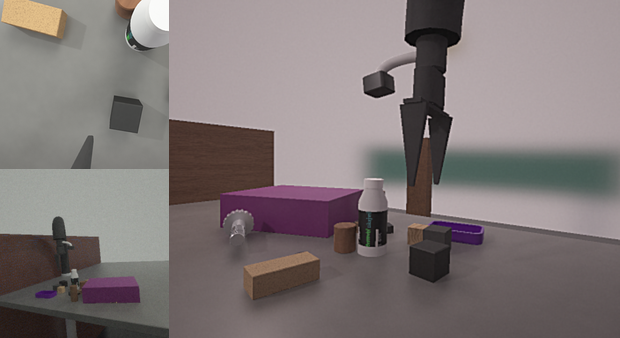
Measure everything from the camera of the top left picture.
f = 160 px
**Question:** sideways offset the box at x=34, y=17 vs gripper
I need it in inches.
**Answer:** 4.6 in to the left

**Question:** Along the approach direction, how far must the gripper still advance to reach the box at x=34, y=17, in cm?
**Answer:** Around 9.4 cm

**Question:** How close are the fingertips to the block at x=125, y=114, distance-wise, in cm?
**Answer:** Around 7.7 cm

